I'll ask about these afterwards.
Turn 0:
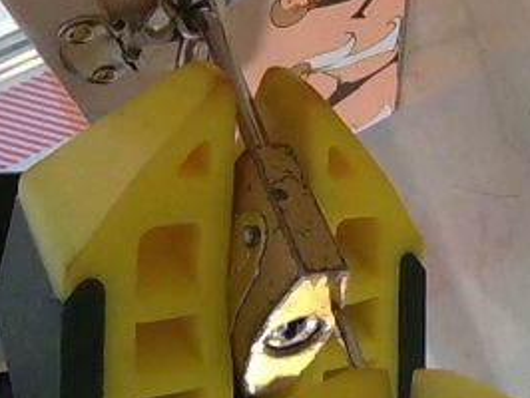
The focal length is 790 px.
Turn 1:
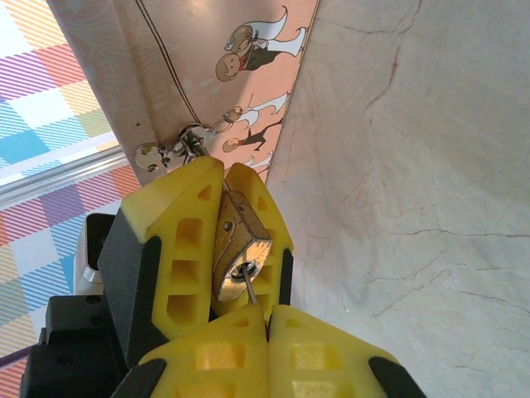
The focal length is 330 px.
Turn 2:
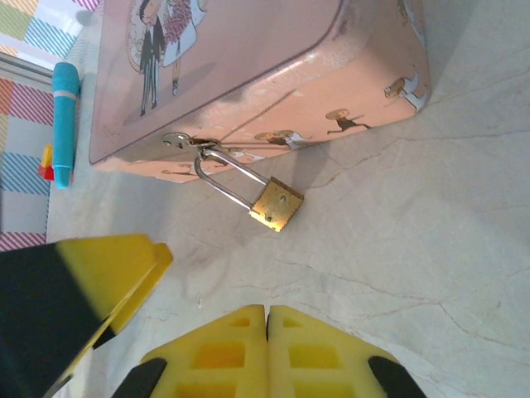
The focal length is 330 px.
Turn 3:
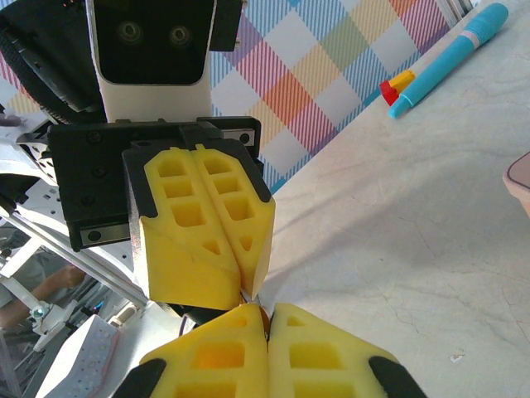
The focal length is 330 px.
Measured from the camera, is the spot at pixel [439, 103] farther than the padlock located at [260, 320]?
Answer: yes
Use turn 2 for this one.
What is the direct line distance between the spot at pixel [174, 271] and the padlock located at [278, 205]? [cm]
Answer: 16 centimeters
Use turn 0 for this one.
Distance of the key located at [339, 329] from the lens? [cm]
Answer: 12 centimeters
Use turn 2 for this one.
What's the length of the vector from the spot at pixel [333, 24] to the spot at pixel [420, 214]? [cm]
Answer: 10 centimeters
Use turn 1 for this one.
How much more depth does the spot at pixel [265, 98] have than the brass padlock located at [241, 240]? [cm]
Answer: 5 centimeters
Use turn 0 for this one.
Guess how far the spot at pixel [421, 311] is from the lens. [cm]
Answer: 14 centimeters
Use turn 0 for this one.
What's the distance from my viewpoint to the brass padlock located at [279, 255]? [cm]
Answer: 11 centimeters
